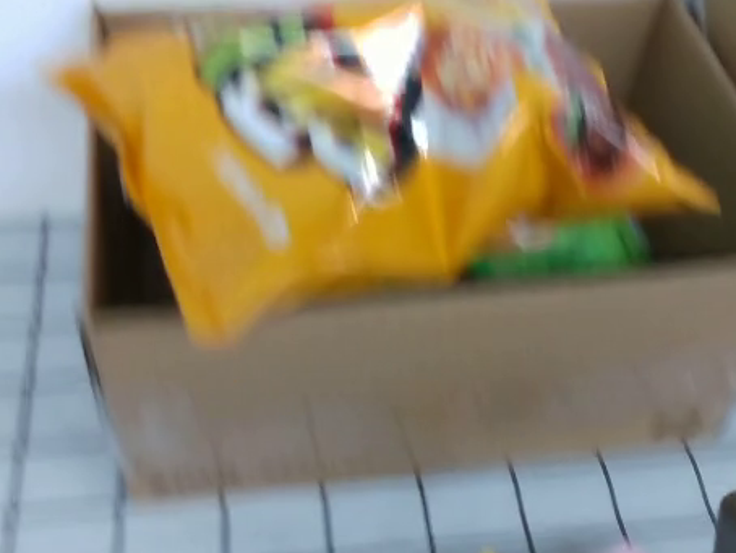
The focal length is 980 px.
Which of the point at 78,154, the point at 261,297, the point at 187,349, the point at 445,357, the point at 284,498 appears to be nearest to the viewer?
the point at 261,297

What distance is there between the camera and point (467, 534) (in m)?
0.49

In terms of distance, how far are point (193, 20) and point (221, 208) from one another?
7.35 inches

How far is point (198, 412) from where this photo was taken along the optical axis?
1.347ft

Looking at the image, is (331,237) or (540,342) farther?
(540,342)

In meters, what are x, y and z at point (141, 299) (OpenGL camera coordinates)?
(-0.112, -0.011, -0.493)

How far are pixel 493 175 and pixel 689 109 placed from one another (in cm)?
19.6

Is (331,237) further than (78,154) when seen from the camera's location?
No

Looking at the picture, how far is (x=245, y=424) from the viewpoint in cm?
42.4

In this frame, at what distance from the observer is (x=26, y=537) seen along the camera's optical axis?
0.47 m

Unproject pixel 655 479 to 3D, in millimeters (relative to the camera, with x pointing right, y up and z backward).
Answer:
(154, -109, -517)

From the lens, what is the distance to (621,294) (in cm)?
39.6

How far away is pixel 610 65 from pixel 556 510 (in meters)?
0.27

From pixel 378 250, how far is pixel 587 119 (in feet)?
0.34

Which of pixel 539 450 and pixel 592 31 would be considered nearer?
pixel 539 450

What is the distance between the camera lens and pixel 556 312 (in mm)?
397

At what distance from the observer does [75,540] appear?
473 mm

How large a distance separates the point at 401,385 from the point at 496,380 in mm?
44

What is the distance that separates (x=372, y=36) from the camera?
411 mm

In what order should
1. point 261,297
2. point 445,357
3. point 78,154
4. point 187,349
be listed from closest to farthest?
point 261,297 < point 187,349 < point 445,357 < point 78,154

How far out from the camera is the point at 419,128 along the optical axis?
0.40 meters

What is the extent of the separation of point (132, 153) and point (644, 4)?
32.0cm

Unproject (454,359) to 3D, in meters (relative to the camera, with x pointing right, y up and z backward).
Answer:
(0.037, -0.035, -0.411)
